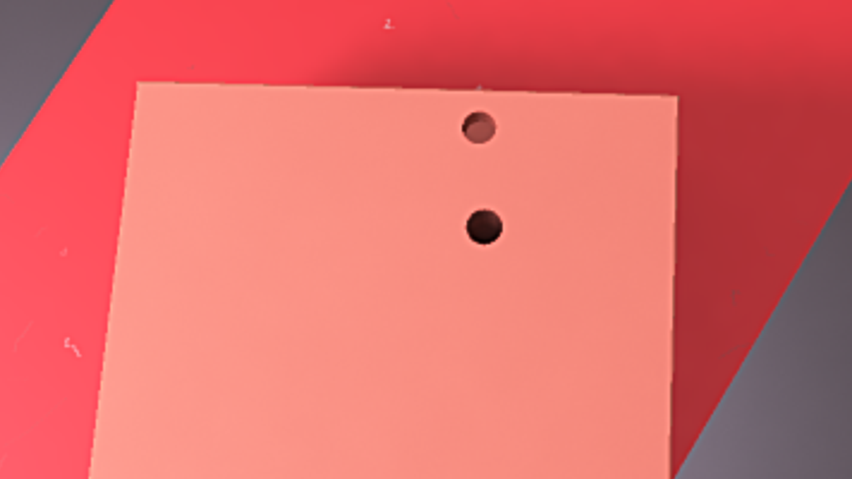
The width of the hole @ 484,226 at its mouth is 8 millimetres.
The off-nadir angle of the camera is 12 deg.
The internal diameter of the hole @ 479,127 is 8 millimetres.
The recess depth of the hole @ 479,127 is 8 millimetres.
